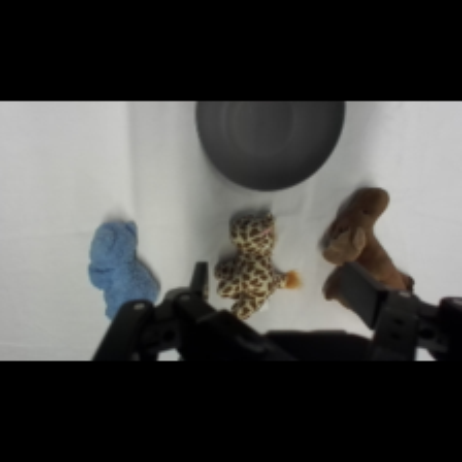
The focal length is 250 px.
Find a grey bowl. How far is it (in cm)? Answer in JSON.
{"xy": [271, 143], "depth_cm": 35.3}
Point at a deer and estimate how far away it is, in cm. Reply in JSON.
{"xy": [361, 242], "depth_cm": 34.1}
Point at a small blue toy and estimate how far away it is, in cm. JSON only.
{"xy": [118, 267], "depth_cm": 36.3}
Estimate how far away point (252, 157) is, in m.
0.353
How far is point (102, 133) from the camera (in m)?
0.353
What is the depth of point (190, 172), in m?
0.371
